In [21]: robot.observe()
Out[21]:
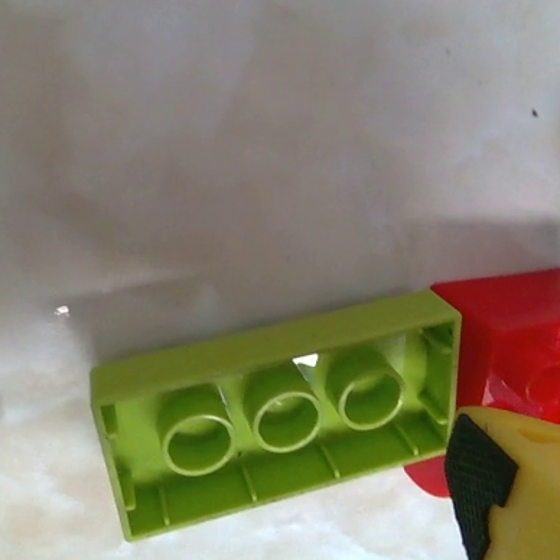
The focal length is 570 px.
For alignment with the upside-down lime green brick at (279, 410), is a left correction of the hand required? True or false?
False
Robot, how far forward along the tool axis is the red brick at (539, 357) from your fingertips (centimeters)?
0.6
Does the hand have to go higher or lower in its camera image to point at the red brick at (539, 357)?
up
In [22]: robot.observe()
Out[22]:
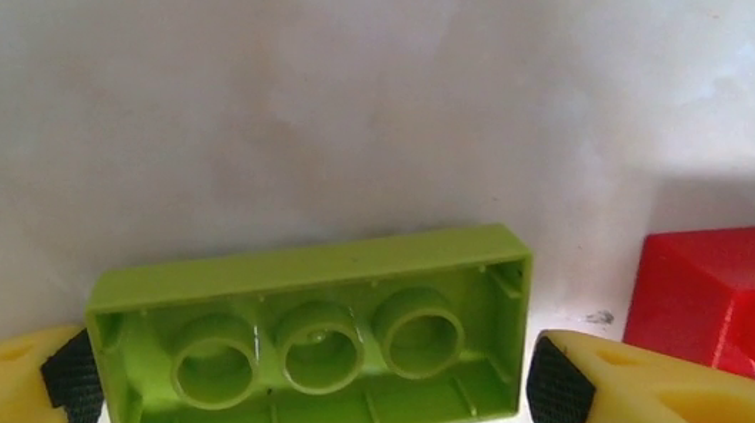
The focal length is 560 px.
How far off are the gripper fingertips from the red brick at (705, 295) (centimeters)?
6.4
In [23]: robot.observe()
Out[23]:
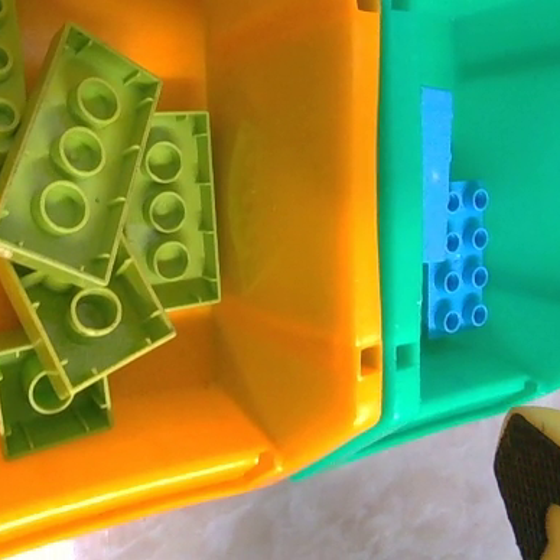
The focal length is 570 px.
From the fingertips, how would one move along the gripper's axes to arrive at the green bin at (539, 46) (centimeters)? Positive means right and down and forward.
+12.3, -3.9, +15.4
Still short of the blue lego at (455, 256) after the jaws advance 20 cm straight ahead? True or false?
False
